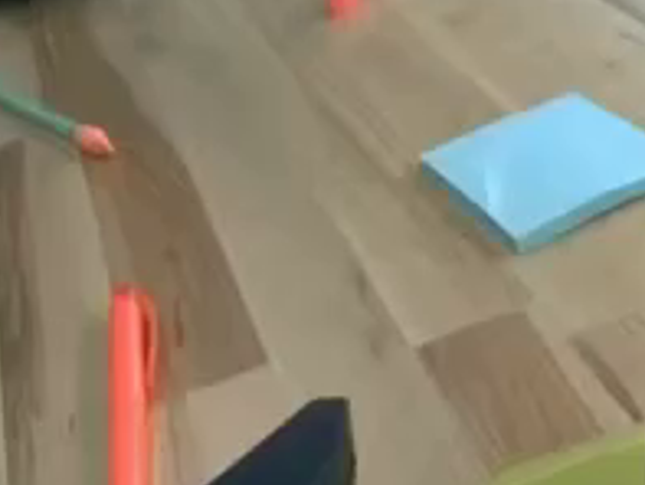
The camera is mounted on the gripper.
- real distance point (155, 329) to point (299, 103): 16 cm.
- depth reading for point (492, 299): 35 cm.
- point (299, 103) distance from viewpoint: 50 cm.
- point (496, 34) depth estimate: 52 cm.
